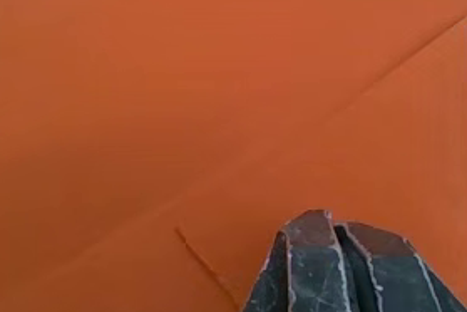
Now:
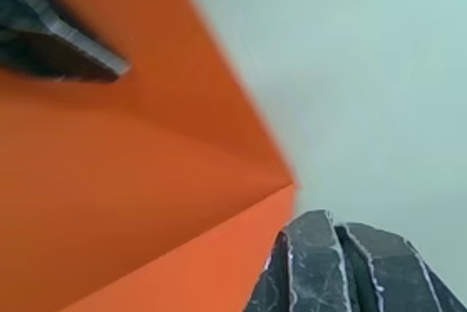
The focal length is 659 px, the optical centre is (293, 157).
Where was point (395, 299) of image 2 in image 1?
on the gripper
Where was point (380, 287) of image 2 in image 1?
on the gripper
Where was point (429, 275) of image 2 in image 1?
on the gripper
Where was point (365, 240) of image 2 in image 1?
on the gripper
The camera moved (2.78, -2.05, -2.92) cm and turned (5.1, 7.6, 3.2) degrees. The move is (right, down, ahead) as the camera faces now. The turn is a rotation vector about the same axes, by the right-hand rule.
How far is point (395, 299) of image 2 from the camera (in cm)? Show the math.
In image 1: it moves with the camera, so can't triangulate
Depth: about 7.0 cm
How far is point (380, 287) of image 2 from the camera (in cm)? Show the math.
In image 1: it moves with the camera, so can't triangulate
Depth: about 7.1 cm
